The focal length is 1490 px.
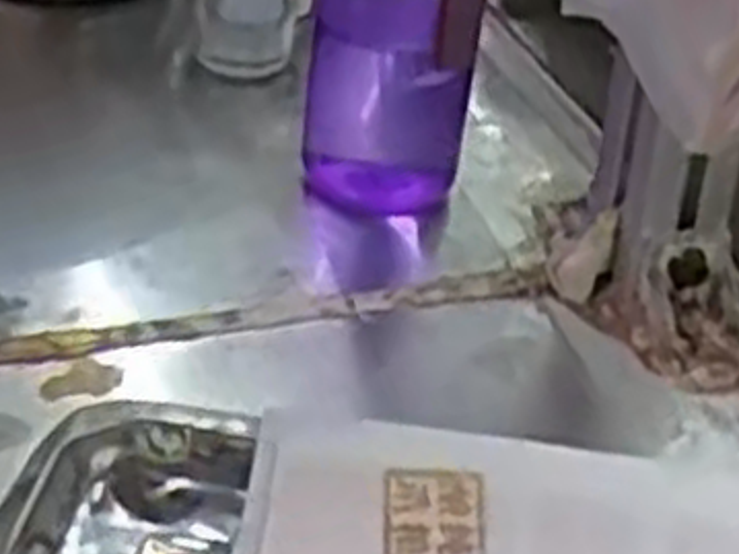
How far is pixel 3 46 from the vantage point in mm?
855

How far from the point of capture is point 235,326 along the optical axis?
0.583 m

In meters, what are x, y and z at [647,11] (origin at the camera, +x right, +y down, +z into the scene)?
(0.082, -0.079, 0.438)

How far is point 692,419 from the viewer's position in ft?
1.851

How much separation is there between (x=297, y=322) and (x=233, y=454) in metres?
0.096

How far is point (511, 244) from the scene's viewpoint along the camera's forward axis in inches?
25.24

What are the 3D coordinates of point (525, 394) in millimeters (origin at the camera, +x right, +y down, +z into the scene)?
(59, 44, 567)

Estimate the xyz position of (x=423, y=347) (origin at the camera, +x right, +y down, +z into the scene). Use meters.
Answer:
(0.021, 0.027, 0.584)

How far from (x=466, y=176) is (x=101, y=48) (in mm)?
259

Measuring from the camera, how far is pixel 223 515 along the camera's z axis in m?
0.490

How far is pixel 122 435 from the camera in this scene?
50.1 cm

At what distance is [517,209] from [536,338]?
86 mm

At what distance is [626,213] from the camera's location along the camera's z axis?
59.5 cm

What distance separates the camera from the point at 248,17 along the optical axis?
75.1cm

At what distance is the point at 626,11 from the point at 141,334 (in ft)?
0.763

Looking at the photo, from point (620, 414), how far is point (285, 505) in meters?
0.144

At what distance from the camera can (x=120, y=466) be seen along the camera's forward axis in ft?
1.622
